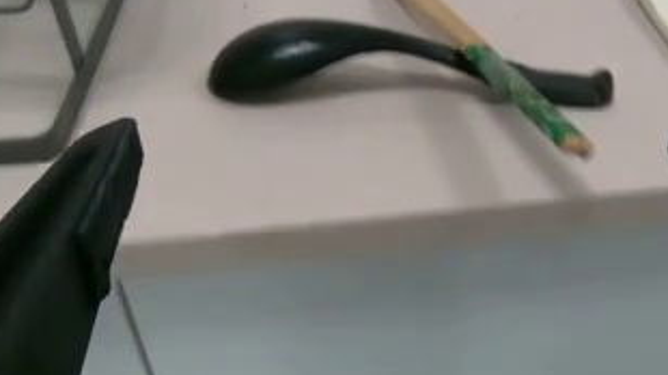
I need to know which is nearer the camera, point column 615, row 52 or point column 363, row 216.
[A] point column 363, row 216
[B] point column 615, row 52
[A] point column 363, row 216
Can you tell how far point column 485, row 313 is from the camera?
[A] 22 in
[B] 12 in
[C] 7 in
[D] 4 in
[B] 12 in
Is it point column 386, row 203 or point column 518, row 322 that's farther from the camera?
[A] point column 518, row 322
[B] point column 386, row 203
[A] point column 518, row 322
